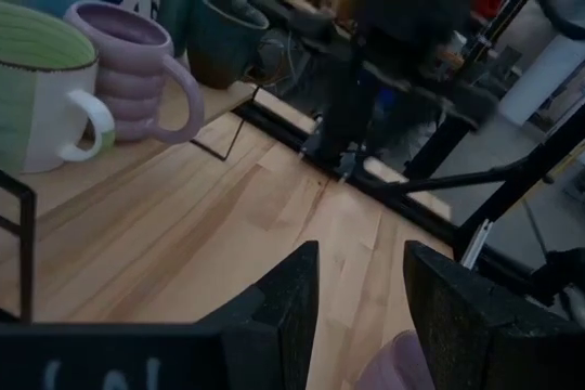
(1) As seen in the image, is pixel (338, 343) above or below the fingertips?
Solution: below
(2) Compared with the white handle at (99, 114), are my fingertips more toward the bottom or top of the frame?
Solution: bottom
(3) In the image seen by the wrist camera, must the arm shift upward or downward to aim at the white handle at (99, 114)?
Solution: up
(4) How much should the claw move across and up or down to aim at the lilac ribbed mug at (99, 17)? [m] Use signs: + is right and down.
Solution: -0.220, -0.101
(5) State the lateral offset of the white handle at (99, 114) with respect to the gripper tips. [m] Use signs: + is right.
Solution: -0.176
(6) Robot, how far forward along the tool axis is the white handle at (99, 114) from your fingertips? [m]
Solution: 0.154
